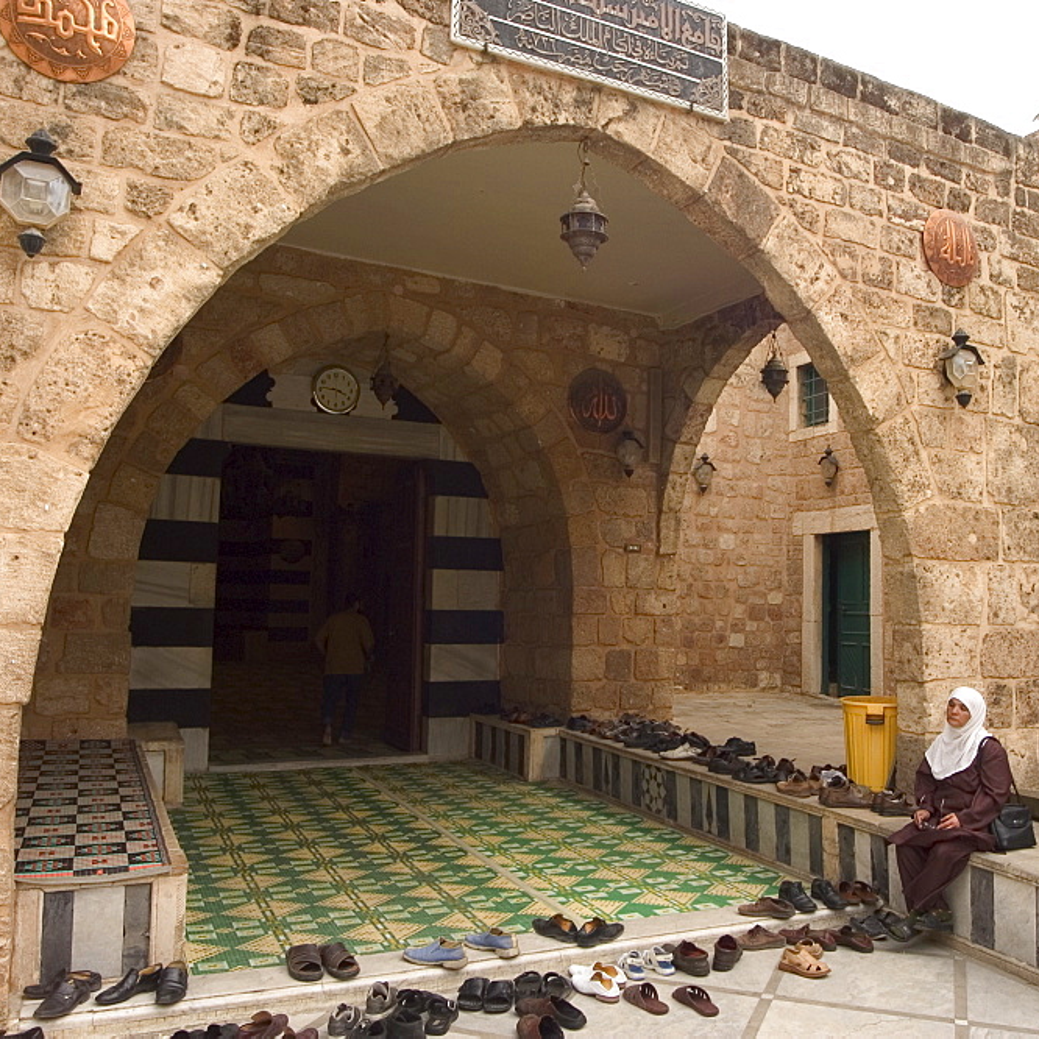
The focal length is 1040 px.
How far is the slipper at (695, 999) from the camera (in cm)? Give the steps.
Edges: (676, 987), (719, 1012)
Actual size across the line of sight: about 16.5 cm
Size in the image = sqrt((719 - 676)^2 + (1012 - 987)^2) = 50 px
Distance = focal length * actual size / size in the image = 1040 * 16.5 / 50 = 343.2 cm
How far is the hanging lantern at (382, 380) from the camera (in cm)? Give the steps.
Edges: (377, 365), (393, 402)
Actual size across the line of sight: about 27.5 cm
Size in the image = sqrt((393 - 377)^2 + (402 - 365)^2) = 40 px
Distance = focal length * actual size / size in the image = 1040 * 27.5 / 40 = 715.0 cm
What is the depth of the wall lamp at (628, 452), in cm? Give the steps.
Edges: (633, 431), (623, 474)
Actual size across the line of sight: about 32.3 cm
Size in the image = sqrt((633 - 623)^2 + (474 - 431)^2) = 44 px
Distance = focal length * actual size / size in the image = 1040 * 32.3 / 44 = 763.5 cm
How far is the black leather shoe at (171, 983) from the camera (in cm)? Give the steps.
Edges: (172, 962), (172, 1005)
Actual size across the line of sight: about 13.4 cm
Size in the image = 1005 - 962 = 43 px
Distance = focal length * actual size / size in the image = 1040 * 13.4 / 43 = 324.1 cm
